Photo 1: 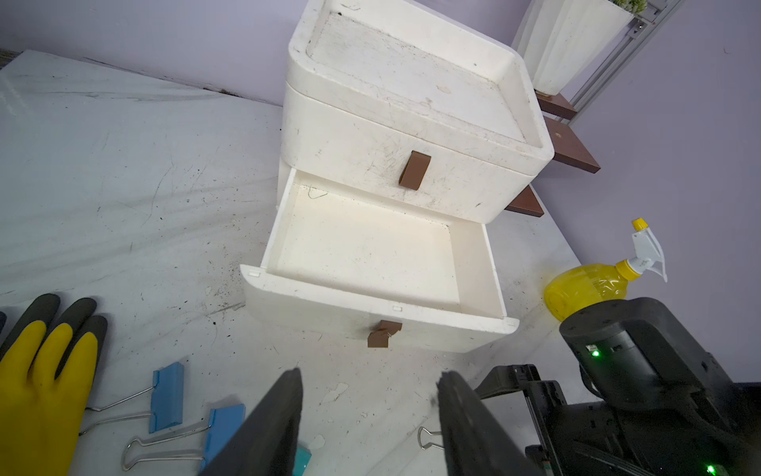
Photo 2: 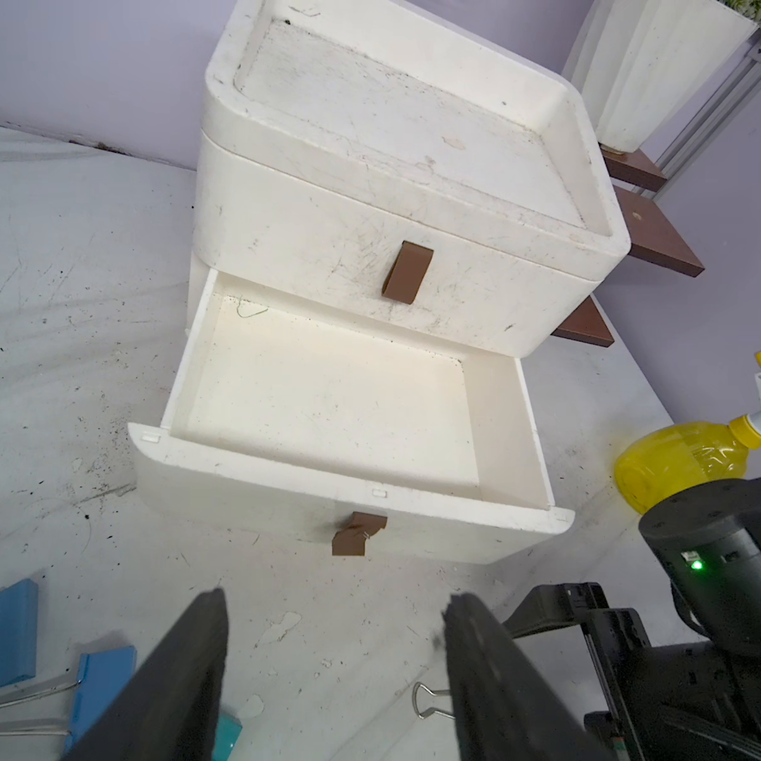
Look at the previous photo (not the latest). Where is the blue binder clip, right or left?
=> Left
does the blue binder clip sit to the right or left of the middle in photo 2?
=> Left
